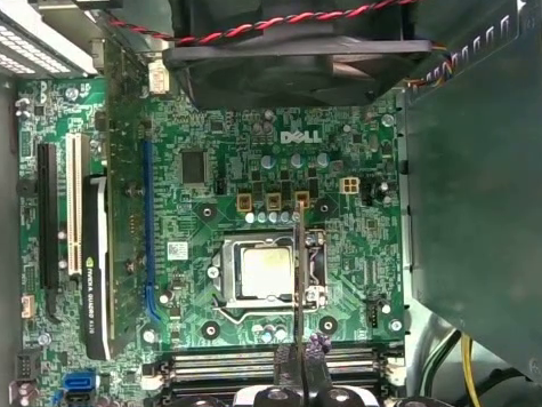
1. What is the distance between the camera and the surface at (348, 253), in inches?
11.6
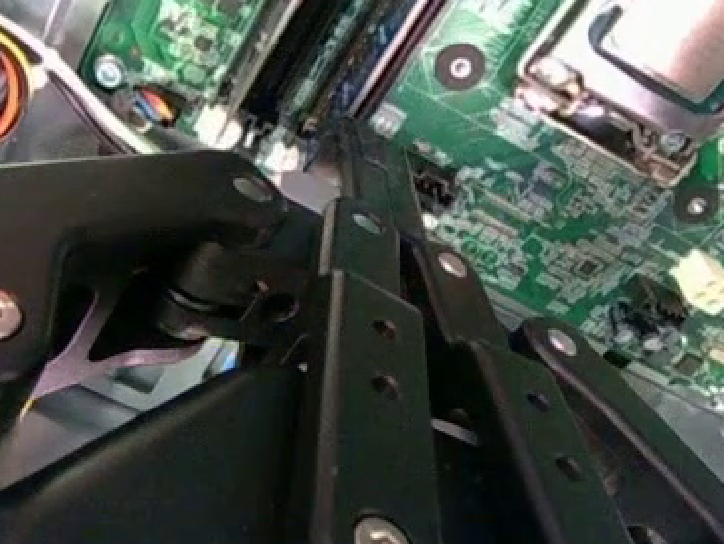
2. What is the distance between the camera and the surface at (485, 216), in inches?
8.4
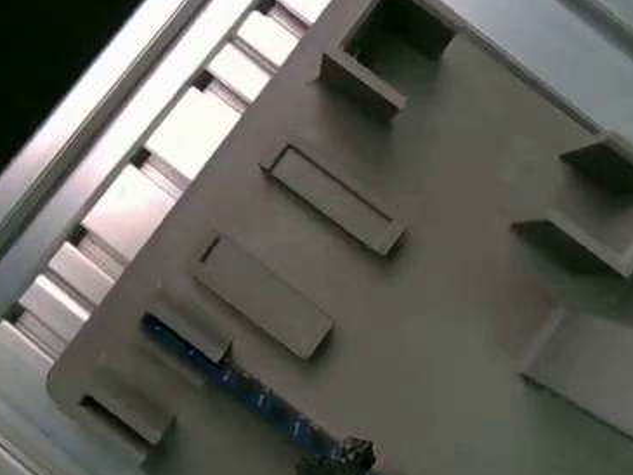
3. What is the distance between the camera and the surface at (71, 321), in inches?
10.6
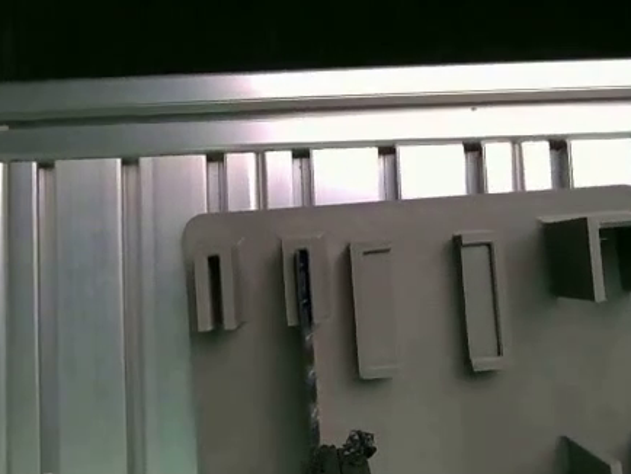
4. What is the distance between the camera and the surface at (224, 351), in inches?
10.1
